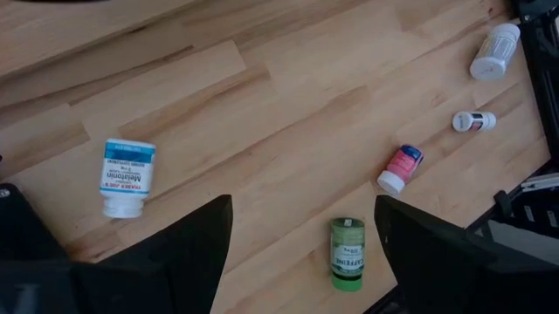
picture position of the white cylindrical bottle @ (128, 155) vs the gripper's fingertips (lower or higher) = higher
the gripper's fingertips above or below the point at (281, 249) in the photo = above
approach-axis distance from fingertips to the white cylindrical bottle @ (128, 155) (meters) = 0.186
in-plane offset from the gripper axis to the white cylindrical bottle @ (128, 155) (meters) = 0.173 to the left, 0.043 down
